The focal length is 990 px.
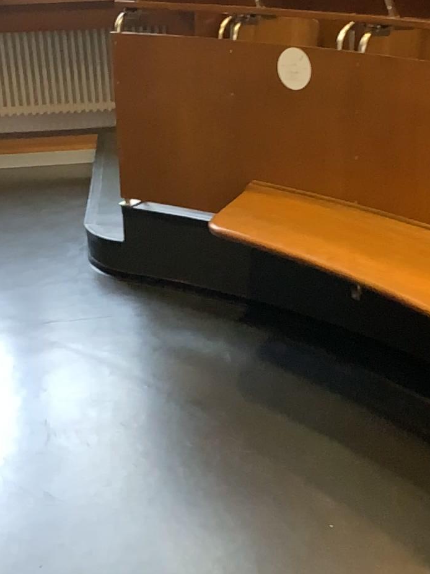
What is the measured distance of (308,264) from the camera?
3180 mm

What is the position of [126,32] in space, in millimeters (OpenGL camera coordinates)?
(-337, 967, -3722)

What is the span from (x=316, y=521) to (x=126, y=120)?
190 centimetres

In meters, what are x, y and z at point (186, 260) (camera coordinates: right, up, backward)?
(-0.11, 0.11, -3.89)

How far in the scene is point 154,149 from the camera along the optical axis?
3784 mm

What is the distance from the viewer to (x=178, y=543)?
2.45m

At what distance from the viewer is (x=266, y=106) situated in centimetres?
338

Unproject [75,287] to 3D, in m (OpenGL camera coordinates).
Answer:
(-0.55, 0.00, -3.98)

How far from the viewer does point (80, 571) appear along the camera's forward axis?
2375mm

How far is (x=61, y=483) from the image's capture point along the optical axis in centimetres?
271

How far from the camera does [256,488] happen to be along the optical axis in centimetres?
264

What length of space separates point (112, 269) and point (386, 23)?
1.60 meters

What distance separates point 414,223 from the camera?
3.02 metres

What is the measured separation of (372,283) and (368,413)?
45 cm

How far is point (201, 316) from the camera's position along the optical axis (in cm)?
366
